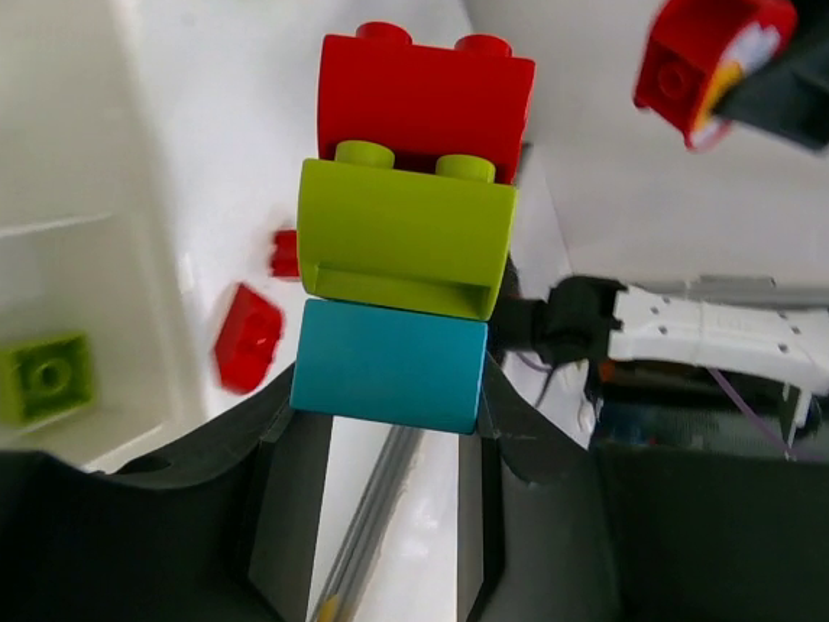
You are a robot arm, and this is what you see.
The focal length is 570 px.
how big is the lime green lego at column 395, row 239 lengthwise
Around 3.2 cm
